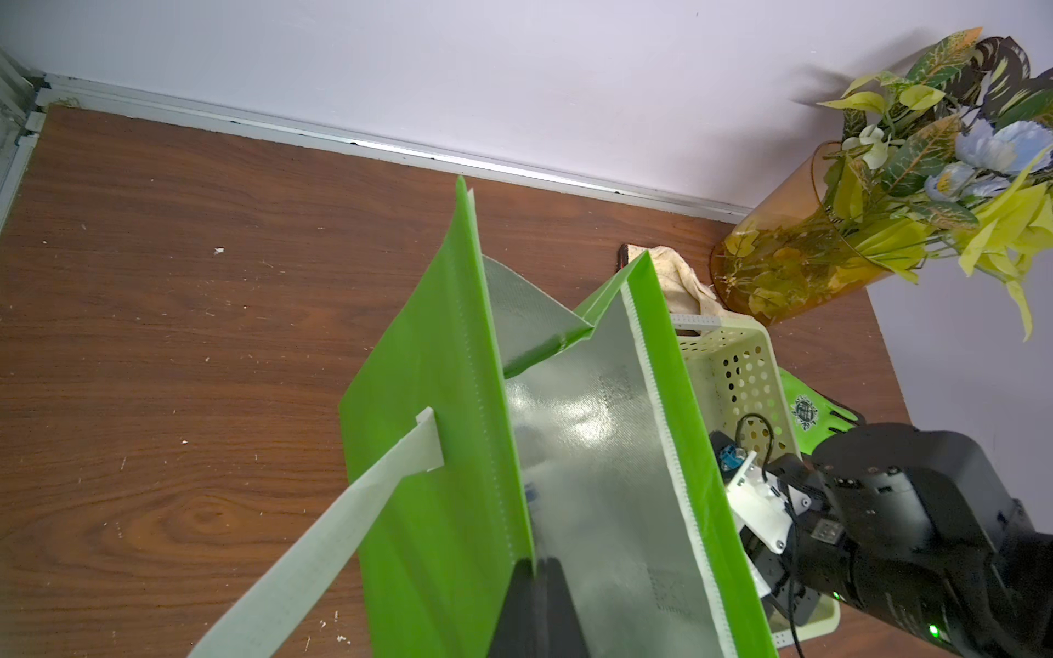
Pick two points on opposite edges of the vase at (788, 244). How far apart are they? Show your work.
Actual size ≈ 14.6 cm
Edges: (768, 196), (814, 307)
Size in the image = √((814 - 768)² + (307 - 196)²) = 120 px
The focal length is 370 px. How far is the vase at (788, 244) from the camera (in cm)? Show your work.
Depth = focal length × actual size / size in the image = 370 × 14.6 / 120 = 45.0 cm
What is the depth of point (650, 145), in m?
0.501
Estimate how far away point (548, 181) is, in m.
0.512
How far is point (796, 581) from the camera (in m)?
0.287
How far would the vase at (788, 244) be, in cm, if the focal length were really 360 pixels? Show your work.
Depth = focal length × actual size / size in the image = 360 × 14.6 / 120 = 43.8 cm
